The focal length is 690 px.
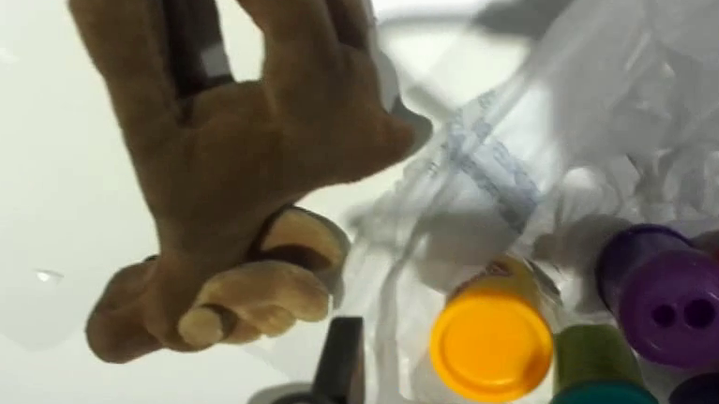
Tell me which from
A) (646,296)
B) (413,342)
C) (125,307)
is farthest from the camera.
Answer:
(125,307)

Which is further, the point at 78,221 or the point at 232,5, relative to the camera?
the point at 78,221

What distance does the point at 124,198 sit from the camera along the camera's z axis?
35.1 cm

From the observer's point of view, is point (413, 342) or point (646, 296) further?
point (413, 342)

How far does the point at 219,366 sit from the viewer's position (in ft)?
1.260

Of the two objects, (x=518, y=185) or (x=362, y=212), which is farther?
(x=362, y=212)

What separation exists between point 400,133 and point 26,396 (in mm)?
297

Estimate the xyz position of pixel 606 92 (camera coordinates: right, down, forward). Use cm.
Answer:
(8.9, -4.0, 24.5)

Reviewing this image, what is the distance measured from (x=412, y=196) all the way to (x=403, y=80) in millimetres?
60

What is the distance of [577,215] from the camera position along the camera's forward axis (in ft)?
0.973

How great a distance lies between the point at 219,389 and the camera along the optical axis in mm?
391

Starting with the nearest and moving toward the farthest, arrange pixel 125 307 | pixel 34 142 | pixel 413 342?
pixel 413 342 < pixel 125 307 < pixel 34 142

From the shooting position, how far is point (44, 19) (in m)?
0.320

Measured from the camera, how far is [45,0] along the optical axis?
31.7cm

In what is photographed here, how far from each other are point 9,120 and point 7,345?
140 mm

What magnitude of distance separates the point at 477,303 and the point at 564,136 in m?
0.074

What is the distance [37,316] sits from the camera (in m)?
0.395

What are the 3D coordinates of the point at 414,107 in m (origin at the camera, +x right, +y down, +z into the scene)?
(0.024, -0.041, 0.302)

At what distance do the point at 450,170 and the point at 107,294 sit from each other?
16.9cm

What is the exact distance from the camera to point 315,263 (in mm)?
309

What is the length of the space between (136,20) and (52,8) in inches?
3.27

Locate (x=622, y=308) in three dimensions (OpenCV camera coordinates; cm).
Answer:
(10.0, 4.1, 25.2)

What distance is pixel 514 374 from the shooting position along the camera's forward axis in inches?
10.96
